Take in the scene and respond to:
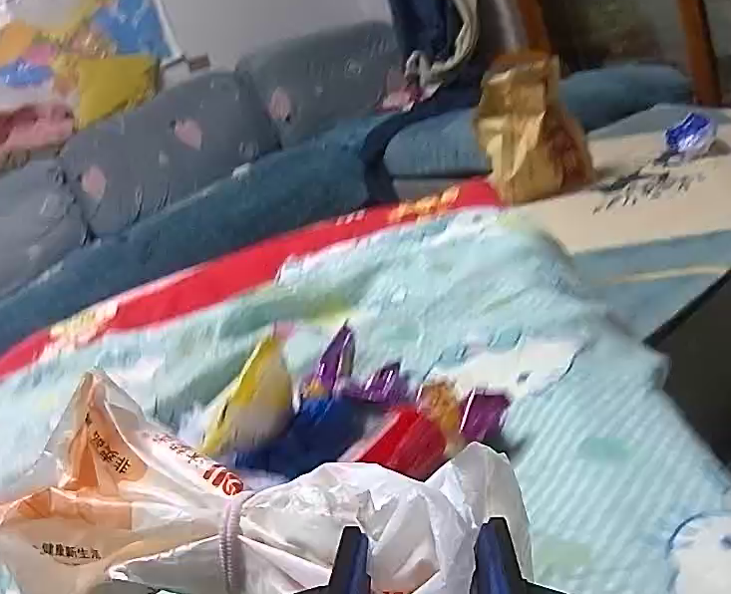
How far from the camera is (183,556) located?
0.142 m

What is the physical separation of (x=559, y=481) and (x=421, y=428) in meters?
0.070

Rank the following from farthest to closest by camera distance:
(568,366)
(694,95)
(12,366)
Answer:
(694,95), (12,366), (568,366)

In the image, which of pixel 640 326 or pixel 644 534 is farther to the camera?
pixel 640 326

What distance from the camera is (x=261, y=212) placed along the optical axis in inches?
85.84

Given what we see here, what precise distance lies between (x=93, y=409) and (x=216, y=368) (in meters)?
0.255

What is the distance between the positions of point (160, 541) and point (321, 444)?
0.174m

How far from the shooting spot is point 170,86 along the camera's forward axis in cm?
292.5

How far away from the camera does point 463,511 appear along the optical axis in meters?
0.118

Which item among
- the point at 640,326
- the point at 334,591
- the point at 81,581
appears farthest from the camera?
the point at 640,326

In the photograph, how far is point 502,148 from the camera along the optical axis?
108.0 cm

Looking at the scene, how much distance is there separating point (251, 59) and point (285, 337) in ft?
9.424

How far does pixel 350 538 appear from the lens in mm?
106

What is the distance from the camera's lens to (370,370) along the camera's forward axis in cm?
38.6

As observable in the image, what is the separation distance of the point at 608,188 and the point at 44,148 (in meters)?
2.462

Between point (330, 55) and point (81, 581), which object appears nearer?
point (81, 581)

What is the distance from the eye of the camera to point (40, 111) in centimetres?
255.7

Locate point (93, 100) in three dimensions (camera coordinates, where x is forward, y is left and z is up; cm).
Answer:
(272.2, 133.5, 101.0)

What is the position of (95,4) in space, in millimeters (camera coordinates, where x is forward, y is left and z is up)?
(2652, 1366, 1527)

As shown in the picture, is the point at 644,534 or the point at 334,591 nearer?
the point at 334,591

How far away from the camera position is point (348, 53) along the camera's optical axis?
305.3 centimetres

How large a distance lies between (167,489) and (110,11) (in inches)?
126.86

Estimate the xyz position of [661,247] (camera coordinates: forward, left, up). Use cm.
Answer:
(77.2, -40.0, 7.9)
